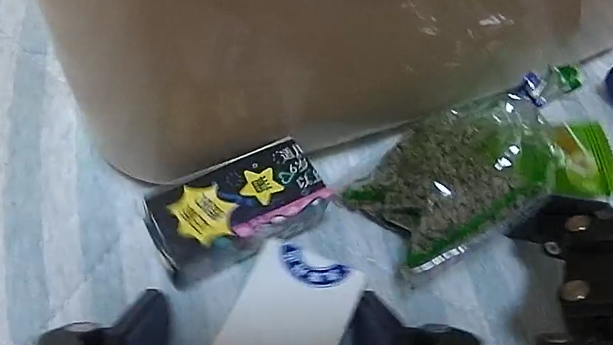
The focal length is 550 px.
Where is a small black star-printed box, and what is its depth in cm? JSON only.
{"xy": [213, 219], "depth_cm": 15.0}
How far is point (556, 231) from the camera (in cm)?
15.0
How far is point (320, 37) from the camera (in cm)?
12.7
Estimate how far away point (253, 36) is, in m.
0.119
